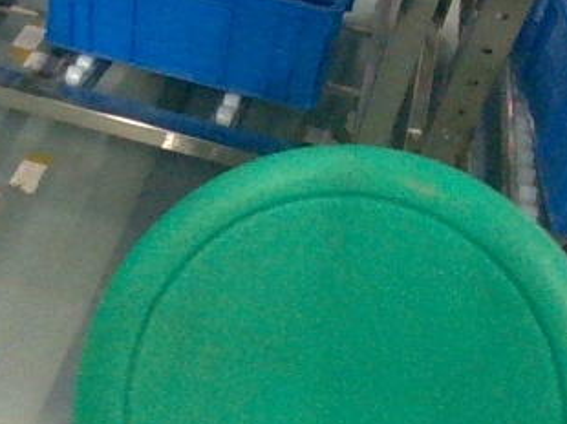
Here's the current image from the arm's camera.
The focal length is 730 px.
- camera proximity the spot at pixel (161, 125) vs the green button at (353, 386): The green button at (353, 386).
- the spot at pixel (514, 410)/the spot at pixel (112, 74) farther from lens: The spot at pixel (112, 74).
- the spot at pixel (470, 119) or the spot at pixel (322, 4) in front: The spot at pixel (470, 119).
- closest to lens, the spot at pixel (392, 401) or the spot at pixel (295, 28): The spot at pixel (392, 401).
